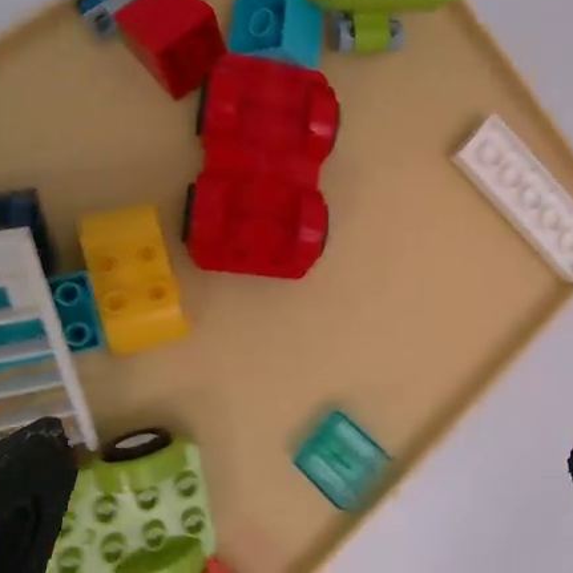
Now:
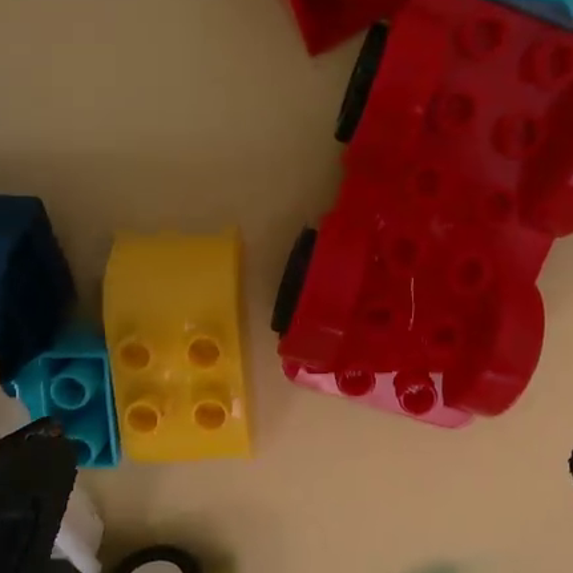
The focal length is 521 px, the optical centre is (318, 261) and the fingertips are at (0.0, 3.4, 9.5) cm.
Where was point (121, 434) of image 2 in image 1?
[102, 319]
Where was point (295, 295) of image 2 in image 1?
[189, 218]
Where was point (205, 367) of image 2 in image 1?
[150, 262]
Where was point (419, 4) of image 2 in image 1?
[223, 63]
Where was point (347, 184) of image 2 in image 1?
[206, 153]
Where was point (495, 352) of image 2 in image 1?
[303, 218]
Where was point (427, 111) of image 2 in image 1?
[238, 111]
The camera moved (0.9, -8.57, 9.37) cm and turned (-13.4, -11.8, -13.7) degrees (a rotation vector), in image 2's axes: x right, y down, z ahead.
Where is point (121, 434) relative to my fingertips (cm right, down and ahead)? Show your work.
In image 1: (102, 319)
Lens distortion: small
Corrected for the turn = (102, 319) rotated by (13.4, 11.8, 13.7) degrees = (224, 160)
Disparity in y = 160 − 434 = -274 px
Pixels from centre = 160 − 261 = -101 px
Depth = (focal length × move down − pixels from centre × move ahead) / disparity = (521 × (-8.57) − (-101) × 9.37) / (-274) = (-4464.97 − (-946.37)) / (-274) = -3518.6 / (-274) = 12.8 cm
Right of the camera = (x − centre x) × depth / focal length = (121 − 318) × 12.8 / 521 = -4.8 cm
Down from the camera = (y − centre y) × depth / focal length = (434 − 261) × 12.8 / 521 = 4.3 cm
From the fingertips = (right, down, depth) − fingertips = (-4.8, 4.3, 12.8) − (0.0, 3.4, 9.5) = (-4.8, 0.9, 3.3) cm
Between the fingers? no
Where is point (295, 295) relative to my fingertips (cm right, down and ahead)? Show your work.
In image 1: (189, 218)
Lens distortion: small
Corrected for the turn = (189, 218) rotated by (13.4, 11.8, 13.7) degrees = (323, 76)
Disparity in y = 76 − 295 = -219 px
Pixels from centre = 76 − 261 = -185 px
Depth = (focal length × move down − pixels from centre × move ahead) / disparity = (521 × (-8.57) − (-185) × 9.37) / (-219) = (-4464.97 − (-1733.45)) / (-219) = -2731.52 / (-219) = 12.5 cm
Right of the camera = (x − centre x) × depth / focal length = (295 − 318) × 12.5 / 521 = -0.6 cm
Down from the camera = (y − centre y) × depth / focal length = (295 − 261) × 12.5 / 521 = 0.8 cm
From the fingertips = (right, down, depth) − fingertips = (-0.6, 0.8, 12.5) − (0.0, 3.4, 9.5) = (-0.6, -2.6, 3.0) cm
Between the fingers? no
